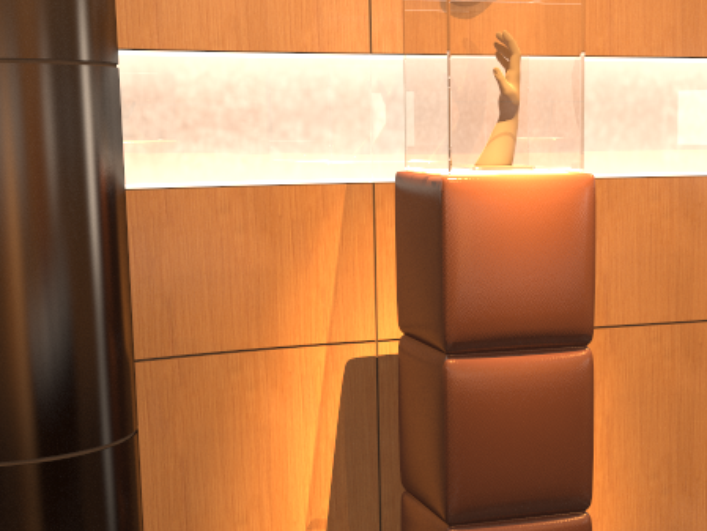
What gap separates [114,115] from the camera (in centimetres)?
320

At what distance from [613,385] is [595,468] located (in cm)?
30

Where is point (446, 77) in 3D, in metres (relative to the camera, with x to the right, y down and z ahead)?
(0.25, -0.50, 3.78)

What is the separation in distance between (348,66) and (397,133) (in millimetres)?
260

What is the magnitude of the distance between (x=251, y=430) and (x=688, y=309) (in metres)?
1.61

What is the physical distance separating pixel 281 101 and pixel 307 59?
158mm

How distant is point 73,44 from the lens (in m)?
3.06

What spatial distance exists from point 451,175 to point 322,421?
114cm

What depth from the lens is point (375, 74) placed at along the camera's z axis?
452 centimetres

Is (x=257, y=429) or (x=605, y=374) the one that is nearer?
(x=257, y=429)

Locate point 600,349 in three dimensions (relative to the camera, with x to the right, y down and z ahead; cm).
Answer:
(86, 29, 481)

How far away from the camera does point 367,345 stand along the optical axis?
4.59m

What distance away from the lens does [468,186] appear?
378cm

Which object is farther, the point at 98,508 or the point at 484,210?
the point at 484,210

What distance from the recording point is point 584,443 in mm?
3940

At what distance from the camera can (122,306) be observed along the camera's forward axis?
3.23 m

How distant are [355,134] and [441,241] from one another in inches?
33.1

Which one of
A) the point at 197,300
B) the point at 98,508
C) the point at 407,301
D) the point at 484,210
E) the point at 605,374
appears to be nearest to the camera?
the point at 98,508

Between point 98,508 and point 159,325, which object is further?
point 159,325

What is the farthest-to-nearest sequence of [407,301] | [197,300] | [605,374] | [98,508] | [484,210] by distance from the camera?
[605,374]
[197,300]
[407,301]
[484,210]
[98,508]

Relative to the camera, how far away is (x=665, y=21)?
4.76 m

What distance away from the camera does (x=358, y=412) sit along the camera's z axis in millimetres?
4604

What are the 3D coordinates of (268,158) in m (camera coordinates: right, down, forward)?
(-0.26, -0.33, 4.44)
